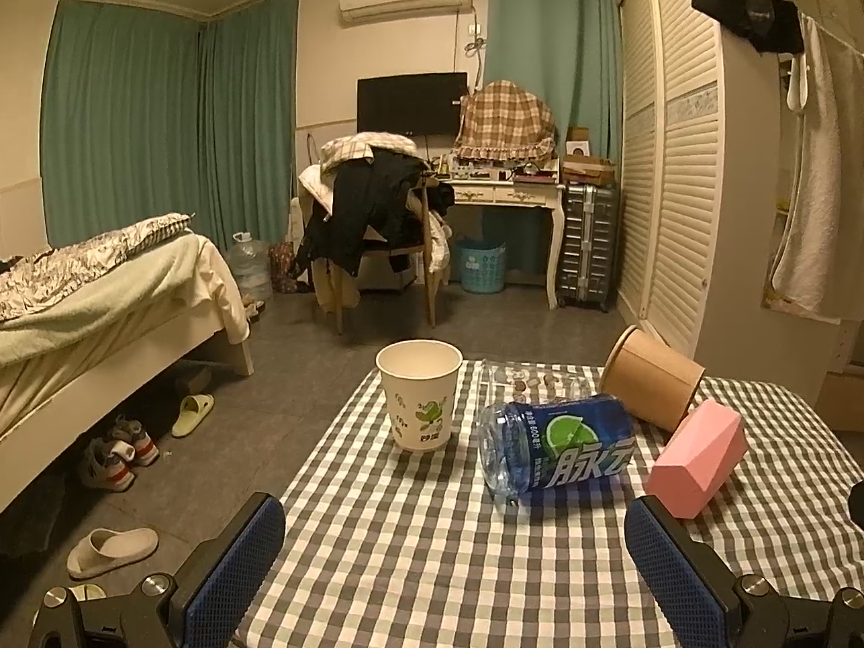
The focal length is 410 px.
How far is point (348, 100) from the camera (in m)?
2.263
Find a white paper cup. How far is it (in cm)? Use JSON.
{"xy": [422, 409], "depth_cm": 32.6}
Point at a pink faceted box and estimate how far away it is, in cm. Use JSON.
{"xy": [705, 448], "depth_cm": 26.0}
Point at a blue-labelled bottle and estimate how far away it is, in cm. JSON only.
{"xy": [530, 448], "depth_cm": 27.0}
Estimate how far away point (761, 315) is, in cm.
100.1
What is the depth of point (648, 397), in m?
0.349
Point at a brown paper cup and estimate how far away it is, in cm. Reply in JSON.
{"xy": [646, 373], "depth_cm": 34.8}
